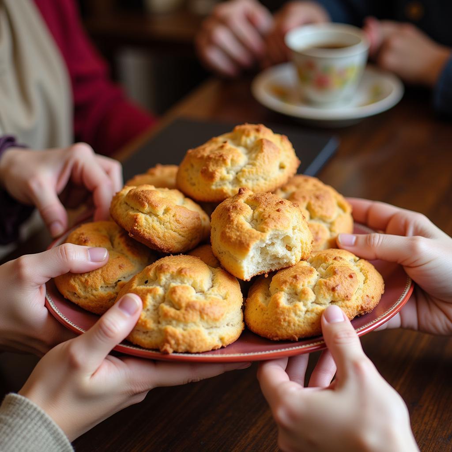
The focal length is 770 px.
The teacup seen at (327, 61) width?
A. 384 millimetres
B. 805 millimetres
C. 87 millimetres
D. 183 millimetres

C

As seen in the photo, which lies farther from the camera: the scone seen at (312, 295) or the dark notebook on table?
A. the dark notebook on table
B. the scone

A

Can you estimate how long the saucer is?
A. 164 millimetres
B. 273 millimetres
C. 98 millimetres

A

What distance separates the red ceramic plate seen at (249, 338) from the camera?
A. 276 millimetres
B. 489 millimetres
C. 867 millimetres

B

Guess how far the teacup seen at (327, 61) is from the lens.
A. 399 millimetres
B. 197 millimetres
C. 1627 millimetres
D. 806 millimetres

D

